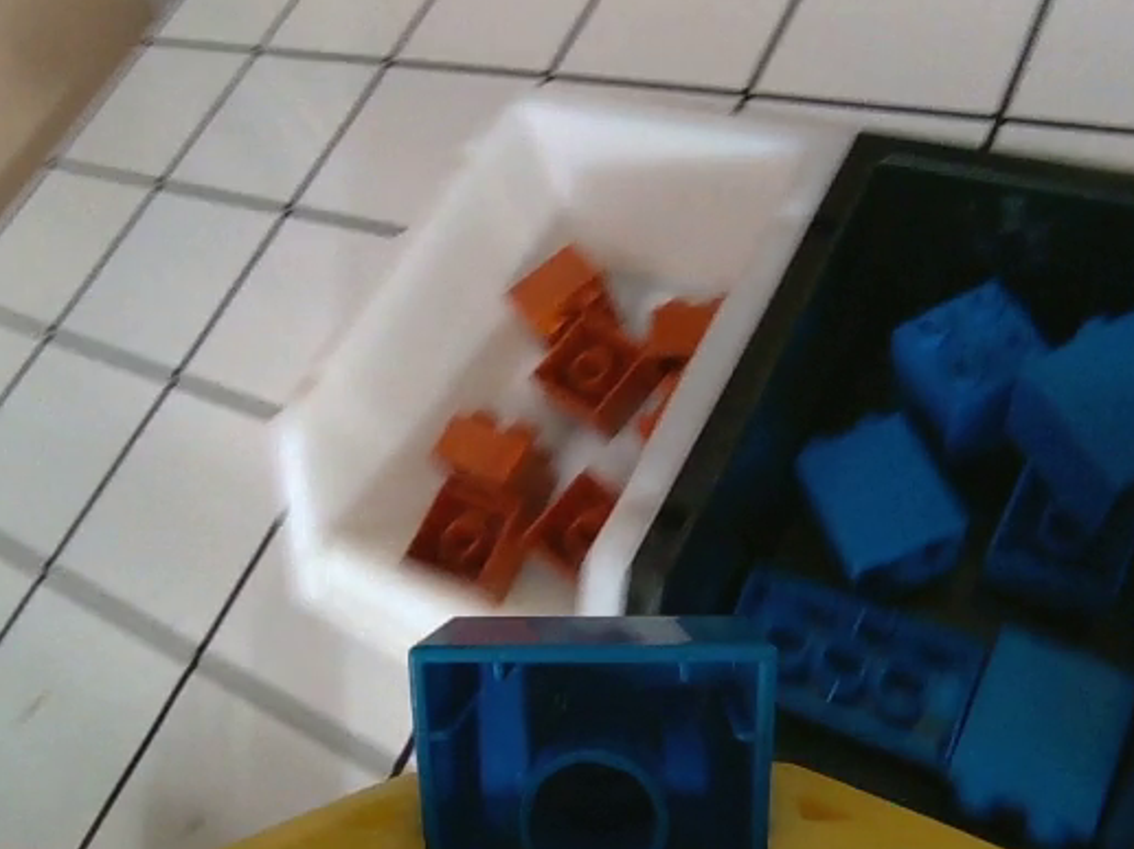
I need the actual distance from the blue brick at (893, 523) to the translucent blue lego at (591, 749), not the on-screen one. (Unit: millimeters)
Measured point to point, the blue brick at (893, 523) and the translucent blue lego at (591, 749) are 184 mm apart.
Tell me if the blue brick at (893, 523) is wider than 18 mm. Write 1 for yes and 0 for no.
1
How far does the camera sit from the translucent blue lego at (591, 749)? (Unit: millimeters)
Relative to the camera, the translucent blue lego at (591, 749) sits at a depth of 68 mm.
